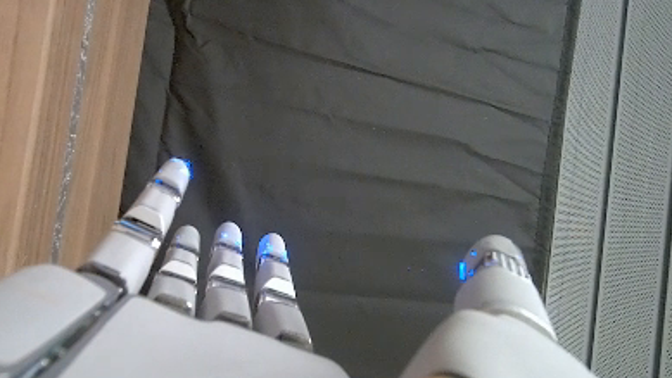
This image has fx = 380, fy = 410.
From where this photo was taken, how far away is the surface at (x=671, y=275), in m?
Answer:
1.32 meters
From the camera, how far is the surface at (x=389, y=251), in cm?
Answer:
72 centimeters
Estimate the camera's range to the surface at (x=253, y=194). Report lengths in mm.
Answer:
632 millimeters
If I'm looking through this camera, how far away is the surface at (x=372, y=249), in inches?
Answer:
28 inches
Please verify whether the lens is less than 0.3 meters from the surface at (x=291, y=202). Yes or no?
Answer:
no
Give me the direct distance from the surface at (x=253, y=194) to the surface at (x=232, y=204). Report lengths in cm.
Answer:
4 centimeters
